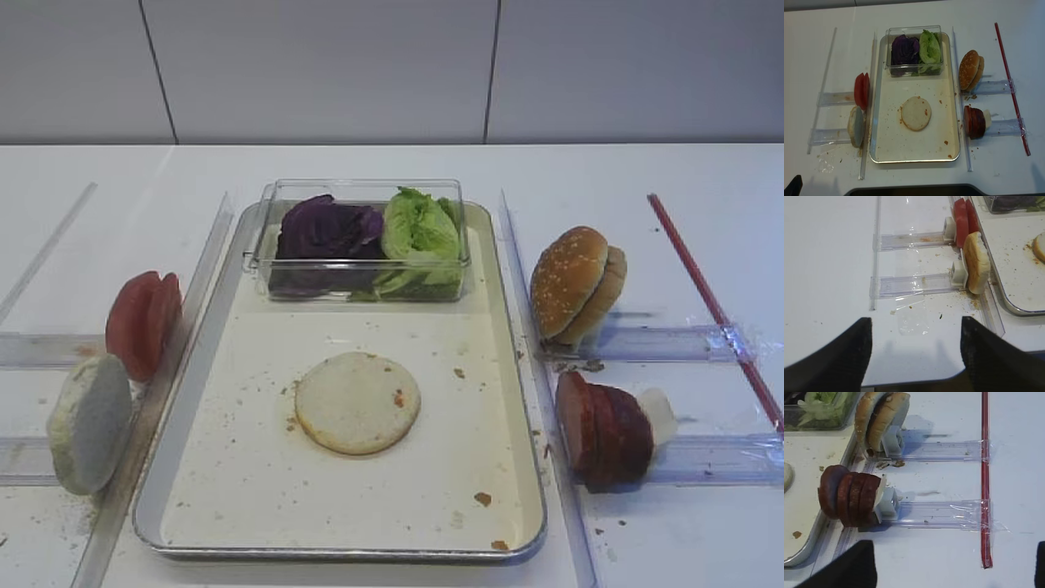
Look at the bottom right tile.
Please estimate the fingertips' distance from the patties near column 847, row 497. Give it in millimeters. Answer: That's about 186 millimetres.
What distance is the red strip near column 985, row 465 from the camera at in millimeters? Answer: Roughly 356 millimetres.
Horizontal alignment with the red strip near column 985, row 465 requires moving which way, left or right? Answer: For the red strip near column 985, row 465, it's right.
